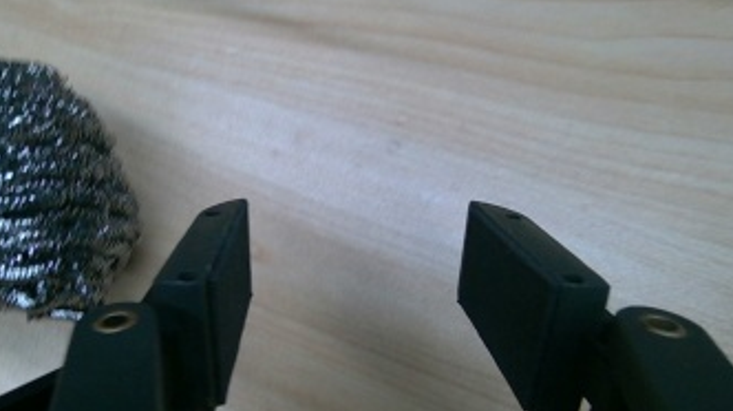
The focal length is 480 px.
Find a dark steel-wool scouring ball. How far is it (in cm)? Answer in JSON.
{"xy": [3, 202], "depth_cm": 10.3}
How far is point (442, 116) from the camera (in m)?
0.15
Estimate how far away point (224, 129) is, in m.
0.16
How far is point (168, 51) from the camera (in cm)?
16.9
